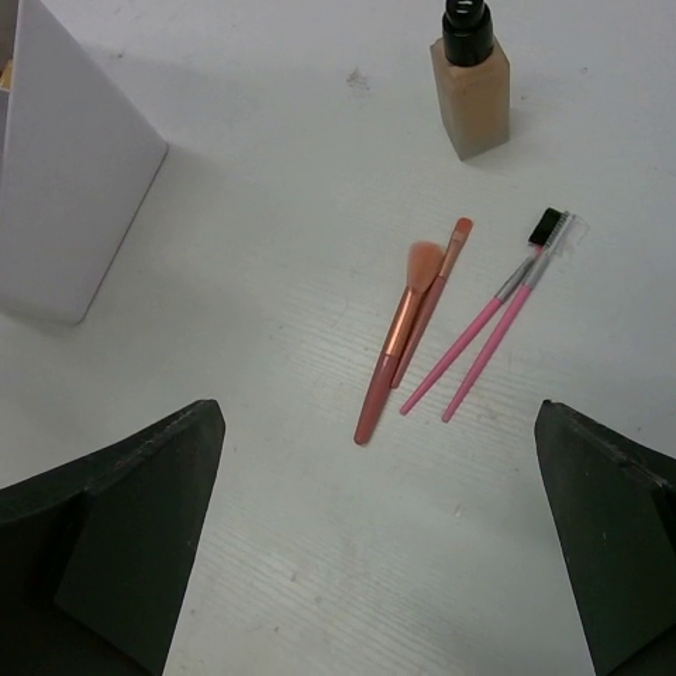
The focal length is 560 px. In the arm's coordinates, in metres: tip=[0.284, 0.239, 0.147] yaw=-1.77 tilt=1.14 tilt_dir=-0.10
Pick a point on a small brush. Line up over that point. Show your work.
Small brush: at (426, 254)
Where the gripper would land: (439, 450)
Gap right in the image ≈ -0.003 m
Gap up in the image ≈ 0.105 m
Image right, in the arm's axes = (cos(yaw), sin(yaw)) = (cos(-1.77), sin(-1.77)) = (-0.198, -0.980)
Image up, in the arm's axes = (-sin(yaw), cos(yaw)) = (0.980, -0.198)
Move = gap right × image right + gap up × image up = -0.003 × (-0.198, -0.980) + 0.105 × (0.980, -0.198) = (0.103, -0.018) m
Goal = tip + move = (0.284, 0.239) + (0.103, -0.018) = (0.387, 0.221) m
Distance to move = √(0.103² + (-0.018)²) = 0.105 m
Lined up already (within 0.02 m)? 0.105 ≥ 0.02, so no
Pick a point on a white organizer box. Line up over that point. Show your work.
White organizer box: at (44, 168)
Where the gripper would land: (439, 450)
Gap right in the image ≈ -0.196 m
Gap up in the image ≈ 0.144 m
Image right, in the arm's axes = (cos(yaw), sin(yaw)) = (cos(-1.77), sin(-1.77)) = (-0.198, -0.980)
Image up, in the arm's axes = (-sin(yaw), cos(yaw)) = (0.980, -0.198)
Move = gap right × image right + gap up × image up = -0.196 × (-0.198, -0.980) + 0.144 × (0.980, -0.198) = (0.180, 0.164) m
Goal = tip + move = (0.284, 0.239) + (0.180, 0.164) = (0.464, 0.403) m
Distance to move = √(0.180² + 0.164²) = 0.244 m
Lined up already (within 0.02 m)? 0.244 ≥ 0.02, so no
